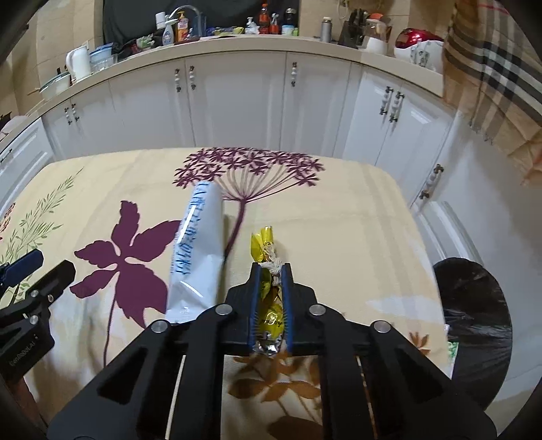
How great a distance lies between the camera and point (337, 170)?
0.23 metres

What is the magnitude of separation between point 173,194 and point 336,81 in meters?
0.91

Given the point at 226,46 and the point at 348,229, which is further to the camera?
the point at 226,46

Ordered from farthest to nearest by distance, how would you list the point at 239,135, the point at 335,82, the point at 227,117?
the point at 239,135 > the point at 227,117 > the point at 335,82

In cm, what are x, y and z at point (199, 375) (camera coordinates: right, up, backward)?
(-2.1, -4.6, -4.5)

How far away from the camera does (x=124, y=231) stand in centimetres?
16.2

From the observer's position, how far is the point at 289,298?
3.46 inches

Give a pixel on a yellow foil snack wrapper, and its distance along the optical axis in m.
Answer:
(268,294), 0.111 m

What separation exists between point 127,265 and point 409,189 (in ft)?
2.29

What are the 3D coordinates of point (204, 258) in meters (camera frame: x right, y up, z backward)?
(-0.043, -0.026, -0.127)

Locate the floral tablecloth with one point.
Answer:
[339, 230]

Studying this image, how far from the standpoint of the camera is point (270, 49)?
2.095 feet

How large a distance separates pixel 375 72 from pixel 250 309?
3.013 feet

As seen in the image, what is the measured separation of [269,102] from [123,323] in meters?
0.95

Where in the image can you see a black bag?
(474, 311)

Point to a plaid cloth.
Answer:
[495,68]

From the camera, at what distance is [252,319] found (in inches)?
3.01

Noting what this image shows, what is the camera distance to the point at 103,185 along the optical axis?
0.21m

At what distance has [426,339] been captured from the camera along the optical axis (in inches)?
4.00

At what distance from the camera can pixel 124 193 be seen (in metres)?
0.20

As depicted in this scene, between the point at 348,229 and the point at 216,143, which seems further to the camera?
the point at 216,143
